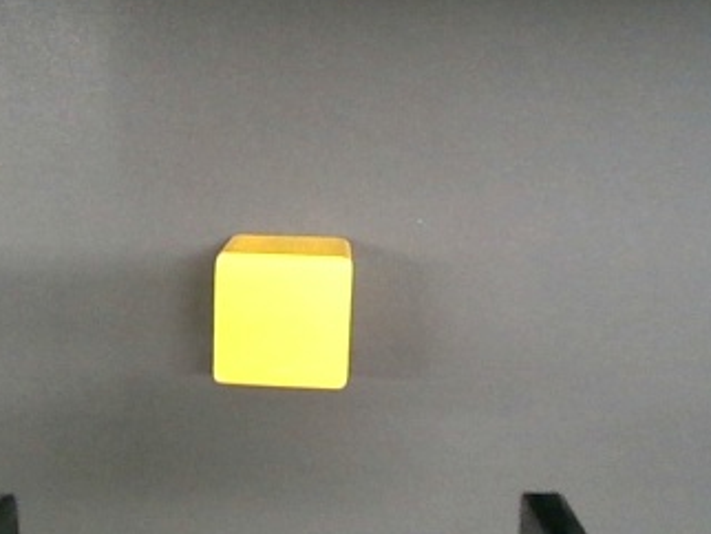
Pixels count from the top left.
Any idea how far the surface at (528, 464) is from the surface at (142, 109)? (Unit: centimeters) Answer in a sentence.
Going straight from the surface at (528, 464) to the surface at (142, 109) covers 22.4 cm.
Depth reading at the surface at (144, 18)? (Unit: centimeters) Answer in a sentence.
From the viewpoint of this photo, the surface at (144, 18) is 34.2 cm away.
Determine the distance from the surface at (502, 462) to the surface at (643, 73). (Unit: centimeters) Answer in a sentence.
The distance separating the surface at (502, 462) and the surface at (643, 73) is roughly 17.4 cm.
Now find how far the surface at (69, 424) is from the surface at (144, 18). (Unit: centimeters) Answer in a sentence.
The surface at (144, 18) and the surface at (69, 424) are 17.7 cm apart.
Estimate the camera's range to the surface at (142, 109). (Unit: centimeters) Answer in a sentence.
From where the picture was taken, the surface at (142, 109) is about 34.8 cm away.
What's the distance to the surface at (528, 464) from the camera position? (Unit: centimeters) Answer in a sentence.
Measured from the camera, the surface at (528, 464) is 37.9 cm away.
